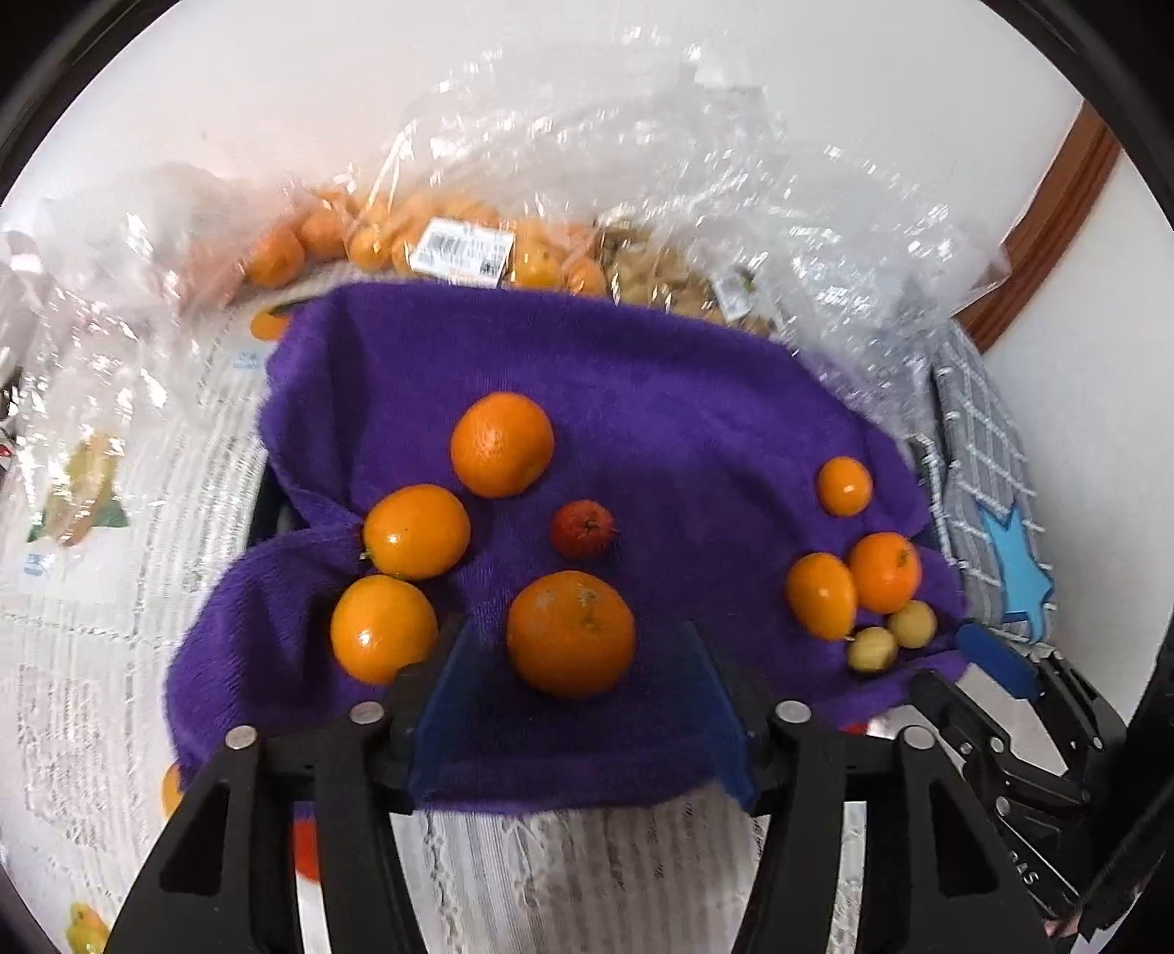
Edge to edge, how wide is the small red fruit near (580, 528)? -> The width of the small red fruit near (580, 528) is 0.9 inches.
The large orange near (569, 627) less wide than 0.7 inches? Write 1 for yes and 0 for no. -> 0
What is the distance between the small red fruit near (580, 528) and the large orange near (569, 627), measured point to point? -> The segment joining the small red fruit near (580, 528) and the large orange near (569, 627) has a length of 1.7 inches.
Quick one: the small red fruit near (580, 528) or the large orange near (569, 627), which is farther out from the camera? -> From the camera's viewpoint, the farther of the large orange near (569, 627) and the small red fruit near (580, 528) is the small red fruit.
